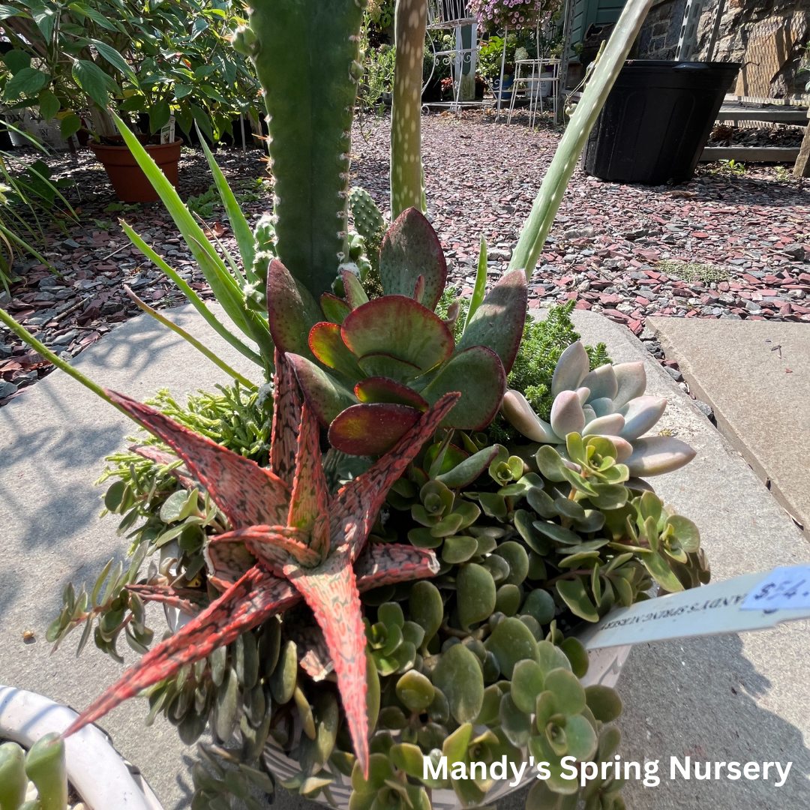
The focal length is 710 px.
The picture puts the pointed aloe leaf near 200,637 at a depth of 13.5 inches.
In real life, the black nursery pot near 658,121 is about 19.1 inches long.
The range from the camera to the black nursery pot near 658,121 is 75.7 inches.
